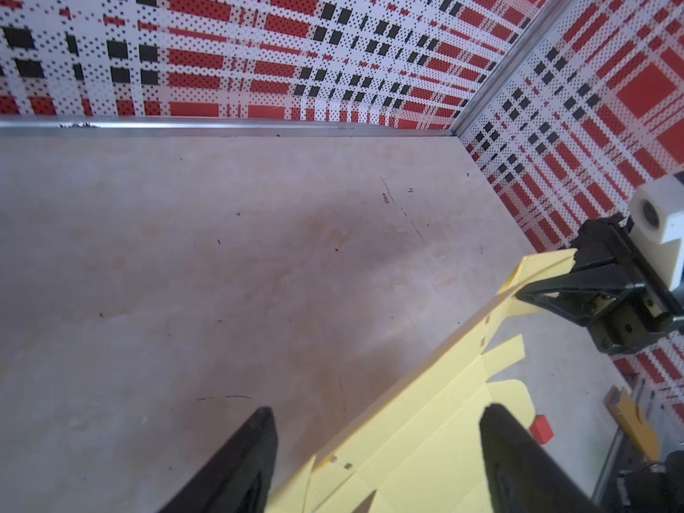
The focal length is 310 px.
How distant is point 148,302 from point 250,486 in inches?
12.28

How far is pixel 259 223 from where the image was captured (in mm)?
439

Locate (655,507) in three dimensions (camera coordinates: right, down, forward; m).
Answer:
(0.446, 0.335, 0.392)

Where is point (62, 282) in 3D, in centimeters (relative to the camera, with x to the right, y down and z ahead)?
(-26.0, 2.3, 32.5)

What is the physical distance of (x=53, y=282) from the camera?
322mm

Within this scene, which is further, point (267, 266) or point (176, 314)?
point (267, 266)

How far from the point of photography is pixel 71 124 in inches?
16.78

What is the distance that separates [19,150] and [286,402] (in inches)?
14.88

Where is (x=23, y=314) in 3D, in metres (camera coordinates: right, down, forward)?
(-0.272, 0.046, 0.303)

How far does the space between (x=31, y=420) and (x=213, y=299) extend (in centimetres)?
15.4

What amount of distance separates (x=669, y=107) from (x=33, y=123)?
1.016 meters

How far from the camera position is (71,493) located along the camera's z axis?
263 mm

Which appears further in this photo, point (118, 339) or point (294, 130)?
point (294, 130)

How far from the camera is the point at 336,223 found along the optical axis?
1.621 ft

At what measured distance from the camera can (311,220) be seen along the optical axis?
477 mm

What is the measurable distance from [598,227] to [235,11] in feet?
1.585

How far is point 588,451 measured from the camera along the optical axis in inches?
18.74

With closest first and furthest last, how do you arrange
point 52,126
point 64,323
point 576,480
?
point 64,323 < point 52,126 < point 576,480

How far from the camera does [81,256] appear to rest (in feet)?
1.119

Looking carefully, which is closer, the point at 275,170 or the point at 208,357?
the point at 208,357

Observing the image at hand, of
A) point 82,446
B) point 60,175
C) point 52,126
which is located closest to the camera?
point 82,446

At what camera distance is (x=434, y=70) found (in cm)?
66.0

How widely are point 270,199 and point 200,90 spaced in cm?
19.2
